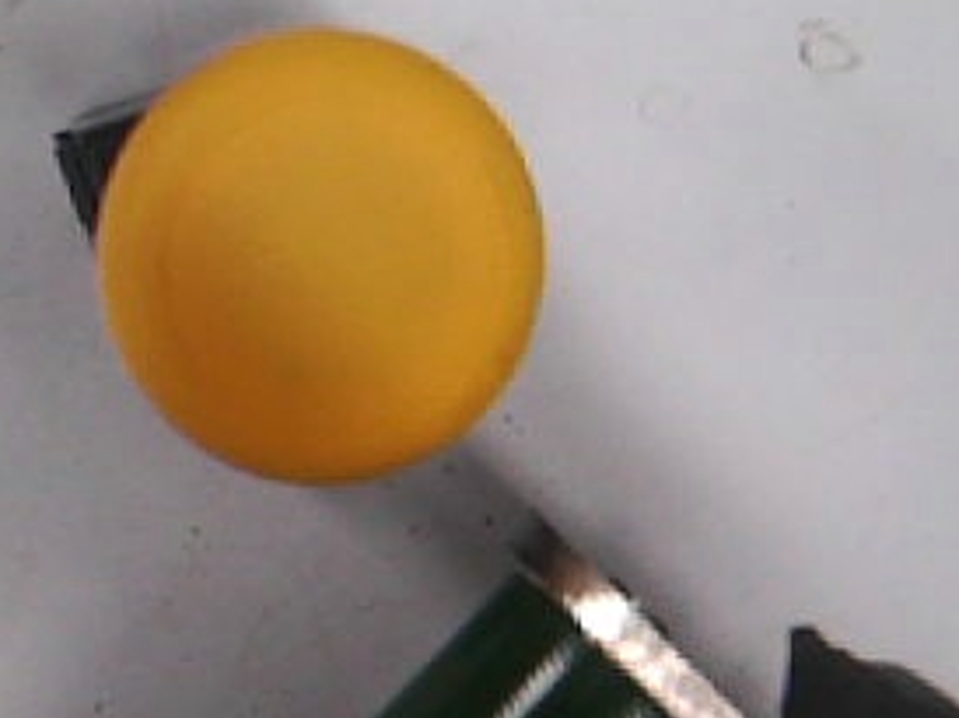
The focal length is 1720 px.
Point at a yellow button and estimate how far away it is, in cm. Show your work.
Location: (323, 239)
Endpoints: (320, 33), (320, 481)
Apparent span = 481 − 33 = 448 px
Actual span ≈ 3.9 cm
Distance from the camera = focal length × actual span / apparent span = 1720 × 3.9 / 448 = 15.0 cm
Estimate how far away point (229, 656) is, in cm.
23.0
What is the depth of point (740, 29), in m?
0.23
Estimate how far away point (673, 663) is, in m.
0.17
